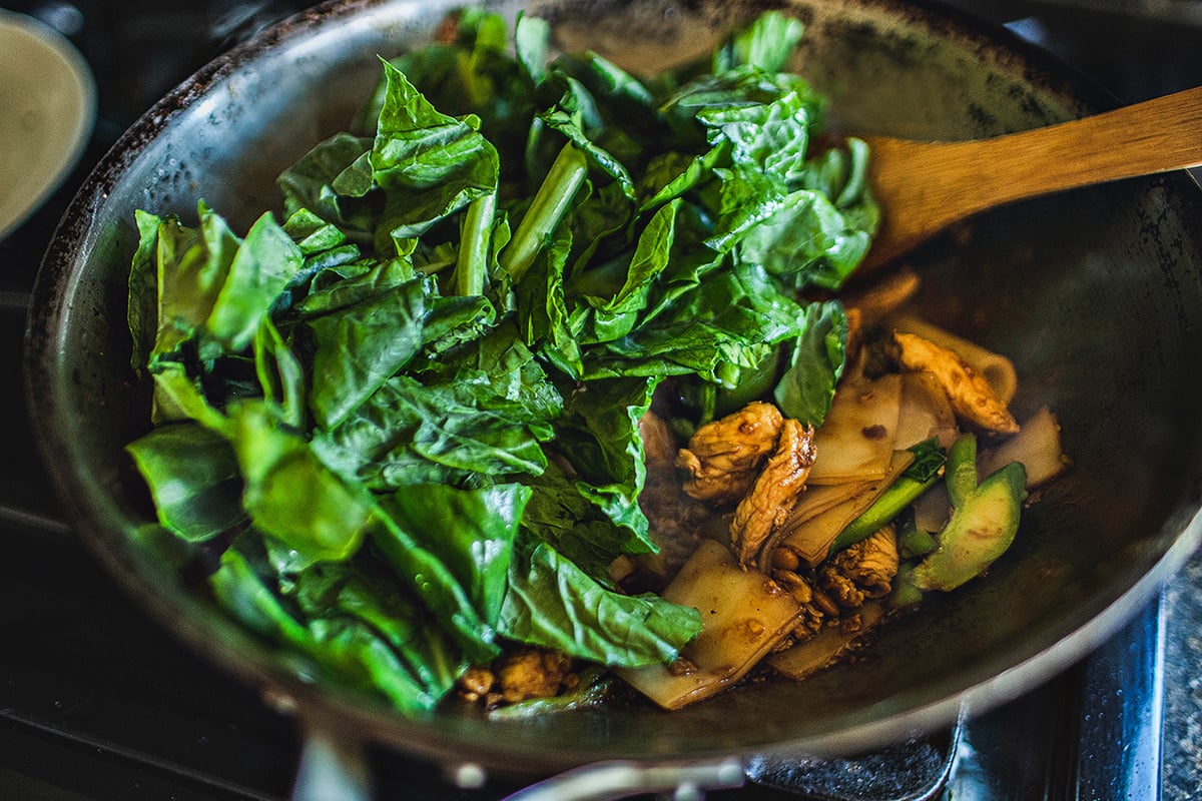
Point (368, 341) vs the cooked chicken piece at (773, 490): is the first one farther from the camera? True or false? False
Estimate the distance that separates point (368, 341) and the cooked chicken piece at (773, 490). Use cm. 13.8 centimetres
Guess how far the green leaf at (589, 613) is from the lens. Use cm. 29.6 centimetres
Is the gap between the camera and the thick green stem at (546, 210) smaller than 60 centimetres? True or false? True
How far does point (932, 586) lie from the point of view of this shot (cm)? 32.0 centimetres
